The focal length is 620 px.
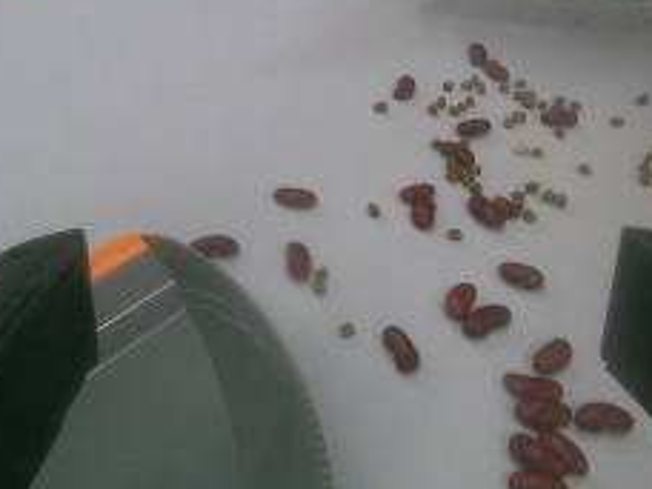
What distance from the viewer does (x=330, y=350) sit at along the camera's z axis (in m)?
0.20

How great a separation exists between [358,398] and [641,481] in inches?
3.20

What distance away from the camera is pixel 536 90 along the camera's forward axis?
0.30m

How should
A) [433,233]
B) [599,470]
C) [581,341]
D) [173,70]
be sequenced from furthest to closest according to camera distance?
[173,70] > [433,233] > [581,341] > [599,470]

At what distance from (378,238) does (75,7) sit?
21.7cm

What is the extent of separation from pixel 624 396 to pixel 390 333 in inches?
2.89

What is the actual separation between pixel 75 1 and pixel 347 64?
15.5cm

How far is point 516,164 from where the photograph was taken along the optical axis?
26.2cm

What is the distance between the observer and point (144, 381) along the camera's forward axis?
185 millimetres

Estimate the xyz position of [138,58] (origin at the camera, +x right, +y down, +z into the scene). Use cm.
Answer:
(-9.2, -9.1, 29.5)

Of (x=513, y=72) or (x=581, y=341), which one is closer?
(x=581, y=341)

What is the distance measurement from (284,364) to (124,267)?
2.97 inches

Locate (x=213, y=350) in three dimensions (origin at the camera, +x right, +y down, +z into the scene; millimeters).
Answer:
(-35, 32, 190)

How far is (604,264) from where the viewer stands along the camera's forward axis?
0.23 meters

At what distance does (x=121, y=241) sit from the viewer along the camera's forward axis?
0.22 metres

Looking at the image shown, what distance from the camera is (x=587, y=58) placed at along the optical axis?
317 millimetres

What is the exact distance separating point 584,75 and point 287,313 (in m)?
0.20

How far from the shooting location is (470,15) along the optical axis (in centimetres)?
33.9

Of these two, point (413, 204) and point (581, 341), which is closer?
point (581, 341)

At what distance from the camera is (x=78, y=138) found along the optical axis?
0.838ft

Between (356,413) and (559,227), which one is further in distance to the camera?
(559,227)

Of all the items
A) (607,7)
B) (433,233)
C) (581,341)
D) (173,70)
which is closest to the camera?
(581,341)

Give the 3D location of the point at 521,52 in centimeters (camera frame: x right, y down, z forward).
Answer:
(9.9, -9.8, 31.8)
